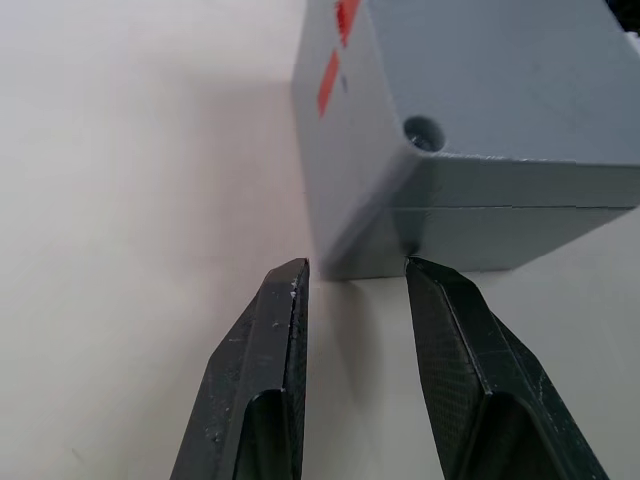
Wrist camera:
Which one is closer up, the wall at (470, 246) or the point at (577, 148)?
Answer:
point at (577, 148)
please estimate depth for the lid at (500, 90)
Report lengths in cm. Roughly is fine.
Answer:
8
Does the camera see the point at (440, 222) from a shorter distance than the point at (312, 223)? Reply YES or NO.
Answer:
YES
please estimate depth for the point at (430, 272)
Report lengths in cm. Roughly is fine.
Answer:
8
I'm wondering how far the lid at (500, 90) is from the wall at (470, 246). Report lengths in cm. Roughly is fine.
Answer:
4
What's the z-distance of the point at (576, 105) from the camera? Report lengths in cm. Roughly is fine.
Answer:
8
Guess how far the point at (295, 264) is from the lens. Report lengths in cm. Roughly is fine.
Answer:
9
